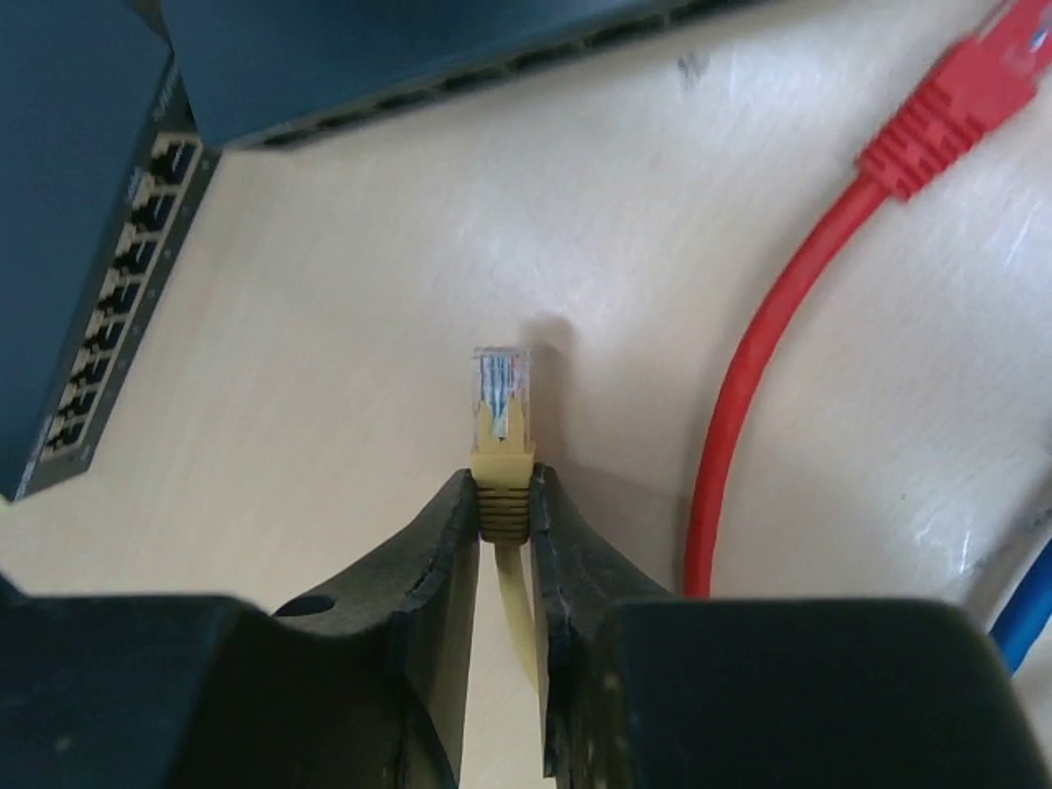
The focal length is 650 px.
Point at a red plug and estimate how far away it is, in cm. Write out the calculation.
Pixel: (983, 81)
Edge pixels: (938, 64), (993, 129)
Span in pixels = √((993 - 938)² + (129 - 64)²) = 85 px
True span ≈ 1.2 cm
Distance = focal length · true span / span in pixels = 650 · 1.2 / 85 = 9.2 cm
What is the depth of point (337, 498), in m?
0.18
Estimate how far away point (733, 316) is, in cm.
12.5
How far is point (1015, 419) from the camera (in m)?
0.11
